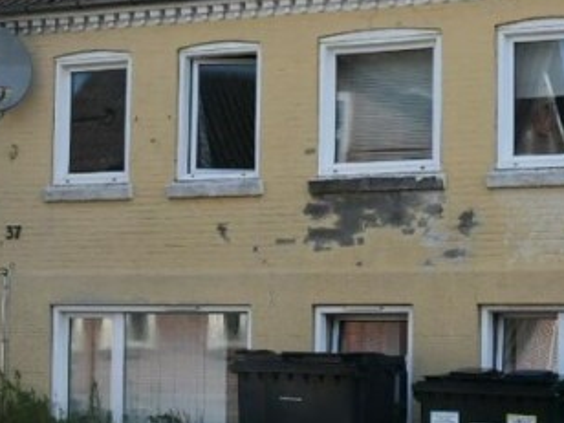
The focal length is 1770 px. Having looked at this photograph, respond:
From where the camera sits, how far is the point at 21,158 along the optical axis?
61.0 ft

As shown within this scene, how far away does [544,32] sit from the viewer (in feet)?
52.3

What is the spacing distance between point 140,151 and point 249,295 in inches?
77.9

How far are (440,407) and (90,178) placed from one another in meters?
5.18

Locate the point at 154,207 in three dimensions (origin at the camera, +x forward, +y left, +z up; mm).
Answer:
(17727, 1269, 37)

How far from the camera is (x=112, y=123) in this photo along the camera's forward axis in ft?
59.7

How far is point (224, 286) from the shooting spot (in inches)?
679

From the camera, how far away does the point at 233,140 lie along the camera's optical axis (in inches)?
694

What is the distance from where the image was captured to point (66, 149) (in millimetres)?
18427

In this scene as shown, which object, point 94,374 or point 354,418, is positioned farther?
point 94,374

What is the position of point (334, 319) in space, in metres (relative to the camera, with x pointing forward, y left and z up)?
(16.84, -0.50, -1.03)

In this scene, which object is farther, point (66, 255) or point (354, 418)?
point (66, 255)

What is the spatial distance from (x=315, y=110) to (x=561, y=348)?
3.29 metres

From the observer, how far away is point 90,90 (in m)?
18.4

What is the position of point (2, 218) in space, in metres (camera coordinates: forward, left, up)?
(18.65, 2.92, -0.08)

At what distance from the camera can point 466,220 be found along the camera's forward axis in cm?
1606

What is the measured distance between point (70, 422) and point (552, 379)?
5.03 m

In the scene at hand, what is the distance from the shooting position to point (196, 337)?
17.7 meters

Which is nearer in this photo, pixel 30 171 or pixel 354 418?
pixel 354 418

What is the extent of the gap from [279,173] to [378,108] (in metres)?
1.14

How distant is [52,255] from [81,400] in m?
1.52
